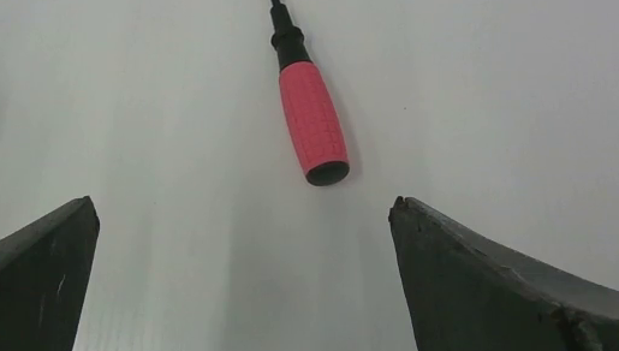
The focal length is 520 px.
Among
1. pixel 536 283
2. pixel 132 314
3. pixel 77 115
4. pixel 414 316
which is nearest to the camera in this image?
pixel 536 283

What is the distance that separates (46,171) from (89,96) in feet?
0.144

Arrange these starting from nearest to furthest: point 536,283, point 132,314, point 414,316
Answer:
1. point 536,283
2. point 414,316
3. point 132,314

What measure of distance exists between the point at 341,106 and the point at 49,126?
14.7cm

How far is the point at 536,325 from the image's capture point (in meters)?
0.080

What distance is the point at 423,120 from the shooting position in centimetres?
25.2

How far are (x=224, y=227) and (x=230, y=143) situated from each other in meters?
0.041

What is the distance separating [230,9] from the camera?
27.4 centimetres

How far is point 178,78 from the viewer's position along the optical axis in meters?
0.259

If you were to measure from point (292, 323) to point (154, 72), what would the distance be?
0.142 m

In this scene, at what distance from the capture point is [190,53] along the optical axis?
0.867 feet

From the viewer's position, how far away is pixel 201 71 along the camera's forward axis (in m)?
0.260

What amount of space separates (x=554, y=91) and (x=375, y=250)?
0.116m

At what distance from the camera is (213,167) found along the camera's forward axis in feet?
0.795

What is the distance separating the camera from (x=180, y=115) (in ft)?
0.826

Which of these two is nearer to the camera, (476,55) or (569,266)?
(569,266)

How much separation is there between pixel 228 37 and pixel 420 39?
0.321 feet

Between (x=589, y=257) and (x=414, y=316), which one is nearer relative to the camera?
(x=414, y=316)

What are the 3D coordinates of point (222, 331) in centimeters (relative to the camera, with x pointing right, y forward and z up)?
(-3.6, 21.6, -6.4)

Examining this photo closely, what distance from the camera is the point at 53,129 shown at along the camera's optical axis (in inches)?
9.78

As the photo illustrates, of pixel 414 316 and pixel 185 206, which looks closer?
pixel 414 316

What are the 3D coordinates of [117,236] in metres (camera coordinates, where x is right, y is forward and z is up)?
(-0.089, 0.232, -0.028)

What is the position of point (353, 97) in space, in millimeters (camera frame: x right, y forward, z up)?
(21, 256, 38)
